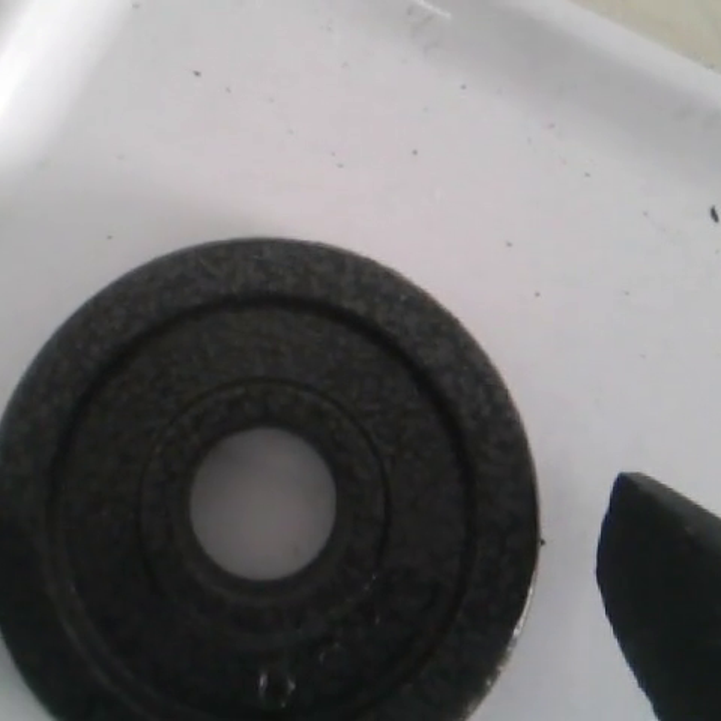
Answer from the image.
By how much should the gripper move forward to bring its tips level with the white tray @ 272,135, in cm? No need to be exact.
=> Approximately 5 cm.
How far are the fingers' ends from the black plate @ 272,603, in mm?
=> My estimate: 12 mm.
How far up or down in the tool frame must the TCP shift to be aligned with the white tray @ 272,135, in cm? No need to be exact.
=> You'd move 6 cm up.
